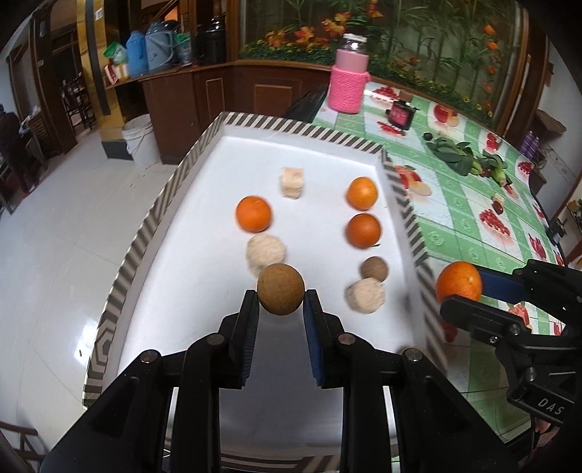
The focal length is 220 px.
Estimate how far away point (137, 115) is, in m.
1.41
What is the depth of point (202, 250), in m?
0.17
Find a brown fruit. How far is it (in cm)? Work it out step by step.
Pixel: (279, 285)
Opposite edges: (262, 272), (298, 306)
Size in pixels = √((298 - 262)² + (306 - 272)²) = 50 px
True size ≈ 2.6 cm
Distance = focal length · true size / size in pixels = 220 · 2.6 / 50 = 11.4 cm
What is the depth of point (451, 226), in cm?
23.2
